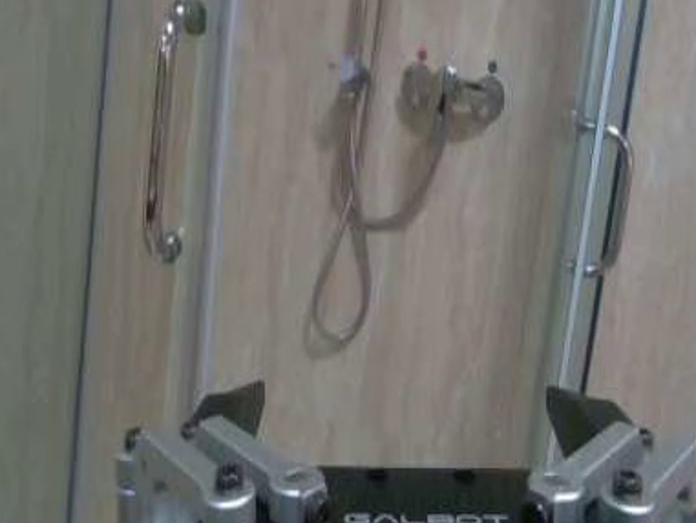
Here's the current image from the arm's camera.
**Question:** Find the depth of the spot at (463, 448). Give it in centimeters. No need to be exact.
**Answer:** That's 116 cm.

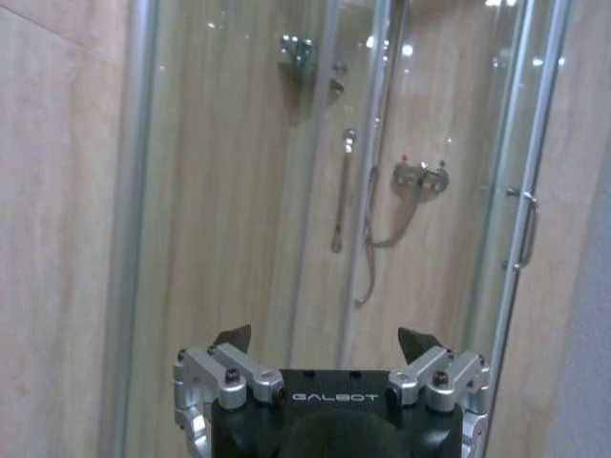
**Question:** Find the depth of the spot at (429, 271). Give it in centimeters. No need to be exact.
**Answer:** That's 115 cm.

